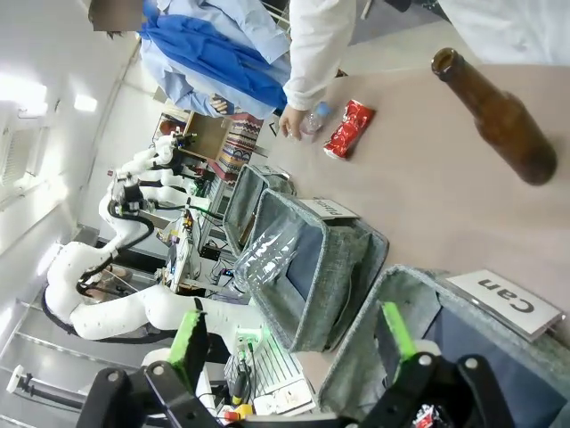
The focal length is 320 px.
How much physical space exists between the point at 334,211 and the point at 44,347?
448.9 cm

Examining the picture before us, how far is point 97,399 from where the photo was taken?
2.98 inches

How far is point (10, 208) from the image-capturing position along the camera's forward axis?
264.2 cm

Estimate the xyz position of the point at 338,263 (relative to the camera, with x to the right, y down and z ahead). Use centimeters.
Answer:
(7.5, 6.1, 44.1)

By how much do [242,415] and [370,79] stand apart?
3.248 ft

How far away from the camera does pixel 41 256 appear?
12.197ft

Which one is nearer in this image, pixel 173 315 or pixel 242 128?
pixel 173 315

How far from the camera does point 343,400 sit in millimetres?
377

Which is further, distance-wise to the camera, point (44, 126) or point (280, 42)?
point (44, 126)

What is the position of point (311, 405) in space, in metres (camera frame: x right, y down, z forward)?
(0.062, 0.445, 0.683)

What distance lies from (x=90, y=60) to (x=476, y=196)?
4774 mm

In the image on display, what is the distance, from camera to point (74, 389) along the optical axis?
9.621 feet

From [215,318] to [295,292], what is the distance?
467 mm

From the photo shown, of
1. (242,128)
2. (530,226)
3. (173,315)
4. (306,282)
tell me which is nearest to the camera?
(530,226)

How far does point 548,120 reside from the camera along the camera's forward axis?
0.268 m

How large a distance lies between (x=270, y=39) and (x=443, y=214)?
2.936 ft

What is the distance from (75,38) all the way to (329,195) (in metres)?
4.006

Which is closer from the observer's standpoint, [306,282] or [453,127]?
[453,127]

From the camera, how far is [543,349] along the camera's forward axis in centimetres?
17.2

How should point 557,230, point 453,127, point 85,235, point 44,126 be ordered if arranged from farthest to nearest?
point 85,235 → point 44,126 → point 453,127 → point 557,230

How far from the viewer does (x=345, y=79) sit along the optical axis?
0.742 metres

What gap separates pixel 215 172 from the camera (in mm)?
2549

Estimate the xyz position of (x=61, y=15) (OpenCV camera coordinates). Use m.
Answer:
(-2.407, -2.195, 2.335)
